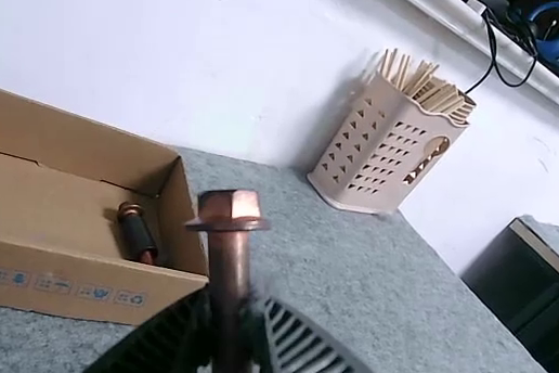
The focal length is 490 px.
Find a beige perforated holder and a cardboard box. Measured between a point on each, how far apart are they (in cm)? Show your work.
Beige perforated holder: at (388, 143), depth ≈ 57.7 cm
Cardboard box: at (36, 177), depth ≈ 37.3 cm
Difference in the image plane ≈ 33.2 cm
Depth difference = 57.7 − 37.3 = 20.4 cm
Total distance = √(difference in the image plane² + depth difference²) = √(33.2² + 20.4²) = 39.0 cm
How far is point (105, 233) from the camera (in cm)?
36.4
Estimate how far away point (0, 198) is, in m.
0.336
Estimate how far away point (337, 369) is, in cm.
9.2
